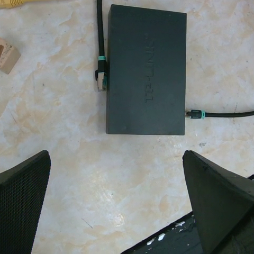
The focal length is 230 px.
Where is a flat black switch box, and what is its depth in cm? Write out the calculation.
Position in the image: (146, 69)
Edge pixels: (109, 69), (185, 70)
Span in pixels = √((185 - 109)² + (70 - 69)²) = 76 px
Actual span ≈ 10.0 cm
Depth = focal length × actual span / span in pixels = 230 × 10.0 / 76 = 30.3 cm
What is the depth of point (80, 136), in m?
0.296
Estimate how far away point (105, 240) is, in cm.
30.2
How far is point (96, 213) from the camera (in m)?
0.300
